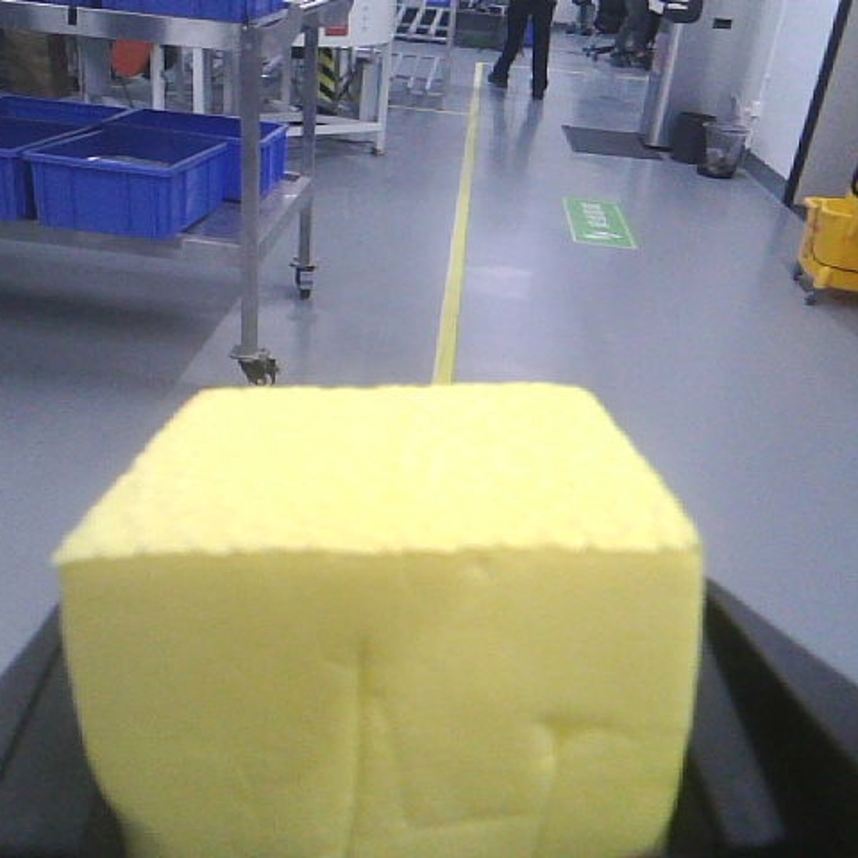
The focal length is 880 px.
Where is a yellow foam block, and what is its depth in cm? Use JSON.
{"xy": [385, 617], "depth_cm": 7.3}
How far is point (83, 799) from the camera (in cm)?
7.7
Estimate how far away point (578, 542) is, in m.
0.073
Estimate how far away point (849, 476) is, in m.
2.102
